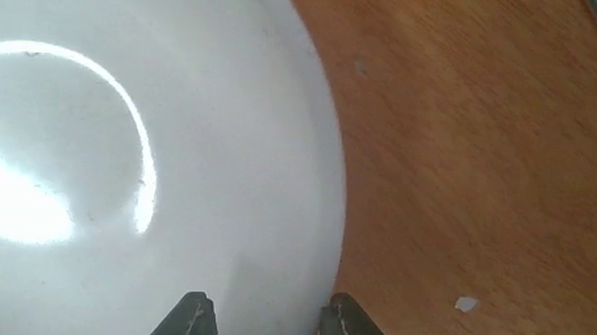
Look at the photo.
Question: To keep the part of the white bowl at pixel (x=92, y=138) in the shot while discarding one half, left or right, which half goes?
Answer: right

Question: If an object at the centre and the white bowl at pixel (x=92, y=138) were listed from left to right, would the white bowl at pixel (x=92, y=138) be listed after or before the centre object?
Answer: before

